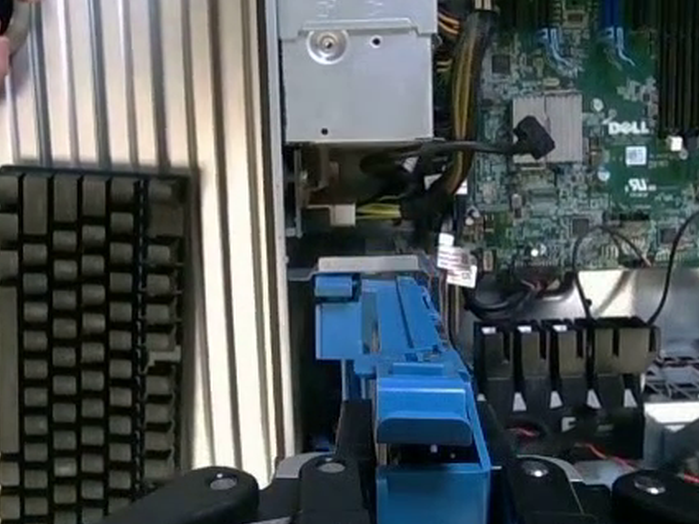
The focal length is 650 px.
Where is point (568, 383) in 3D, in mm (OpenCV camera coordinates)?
(122, 68, 358)

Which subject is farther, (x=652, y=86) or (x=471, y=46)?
(x=652, y=86)

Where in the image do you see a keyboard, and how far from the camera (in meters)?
(91, 334), 0.432 meters

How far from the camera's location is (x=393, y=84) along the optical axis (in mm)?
270

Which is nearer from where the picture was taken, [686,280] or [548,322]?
[548,322]

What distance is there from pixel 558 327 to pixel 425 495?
271mm

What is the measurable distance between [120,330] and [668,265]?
0.364 meters

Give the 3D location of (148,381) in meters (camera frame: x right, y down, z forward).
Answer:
(-0.131, 0.078, 0.429)

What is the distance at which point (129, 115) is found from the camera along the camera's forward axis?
441 millimetres

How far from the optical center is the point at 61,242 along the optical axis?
0.419m

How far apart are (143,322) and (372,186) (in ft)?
0.572

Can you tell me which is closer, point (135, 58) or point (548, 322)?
point (548, 322)

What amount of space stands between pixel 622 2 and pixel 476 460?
0.378 metres

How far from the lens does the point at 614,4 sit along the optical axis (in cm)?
39.3

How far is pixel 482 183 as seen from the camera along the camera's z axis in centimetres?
42.1

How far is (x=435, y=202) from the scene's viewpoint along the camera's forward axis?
1.161 ft

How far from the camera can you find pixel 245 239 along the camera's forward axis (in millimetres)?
447

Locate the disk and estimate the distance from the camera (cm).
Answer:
[426,455], 11.9 cm

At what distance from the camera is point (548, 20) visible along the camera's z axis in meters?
0.395

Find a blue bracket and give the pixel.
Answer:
(369, 316)
